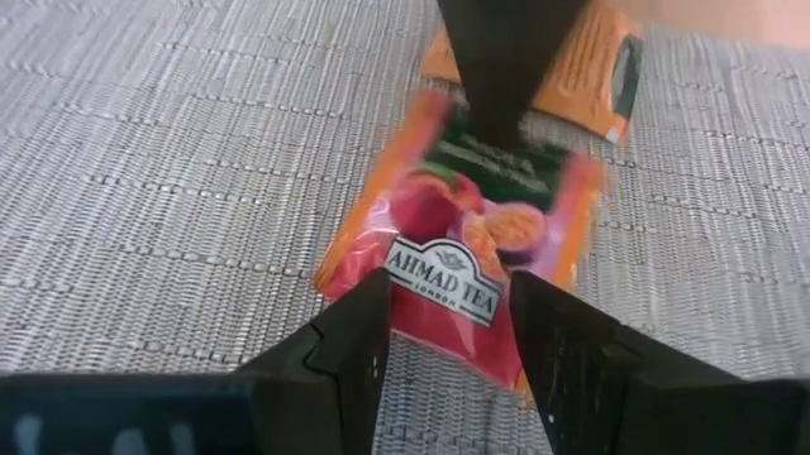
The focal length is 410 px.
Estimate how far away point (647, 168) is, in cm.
13.1
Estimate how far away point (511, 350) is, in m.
0.098
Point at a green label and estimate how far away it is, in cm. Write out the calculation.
Location: (515, 176)
Edge pixels: (439, 140), (558, 186)
Apparent span = sqrt((558 - 439)^2 + (186 - 140)^2) = 128 px
Physical span ≈ 3.7 cm
Depth = focal length * physical span / apparent span = 410 * 3.7 / 128 = 11.9 cm
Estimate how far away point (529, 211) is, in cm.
11.3
